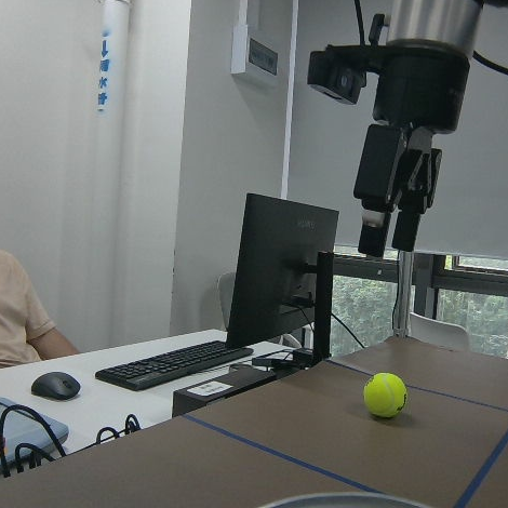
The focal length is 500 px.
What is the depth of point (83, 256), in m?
2.309
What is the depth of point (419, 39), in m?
0.400
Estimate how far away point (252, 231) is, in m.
1.005
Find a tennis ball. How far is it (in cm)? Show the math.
Position in the image: (386, 389)
Edges: (385, 373), (385, 417)
Span in the image = 417 − 373 = 44 px
Real span ≈ 6.7 cm
Distance from the camera = focal length × real span ÷ span in the image = 500 × 6.7 ÷ 44 = 76.1 cm
